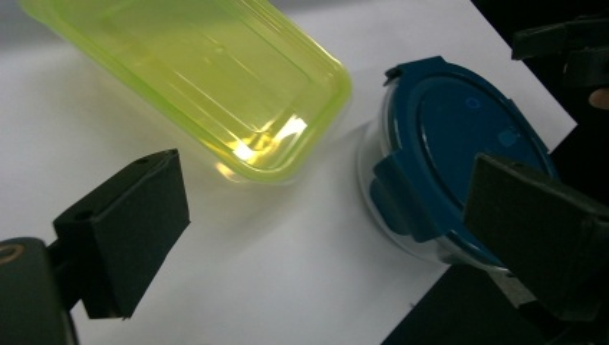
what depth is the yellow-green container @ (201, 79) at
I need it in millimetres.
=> around 164 mm
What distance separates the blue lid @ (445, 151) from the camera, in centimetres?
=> around 18.5 cm
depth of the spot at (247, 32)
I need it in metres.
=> around 0.190 m
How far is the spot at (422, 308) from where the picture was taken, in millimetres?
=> around 218 mm
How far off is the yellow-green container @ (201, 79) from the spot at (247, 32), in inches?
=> around 1.9 in
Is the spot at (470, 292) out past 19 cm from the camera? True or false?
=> true
